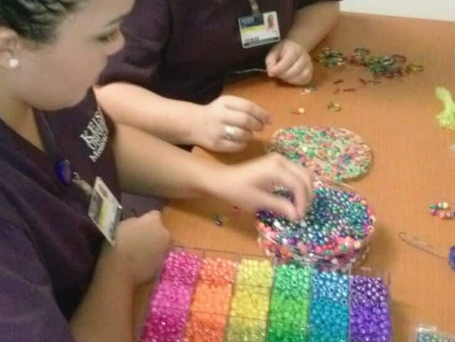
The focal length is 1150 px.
1. Depth of the id badge seen at (104, 209) from the viewer? In feet, please. Roughly is fine. Answer in a sentence.
The camera is 5 feet from the id badge seen at (104, 209).
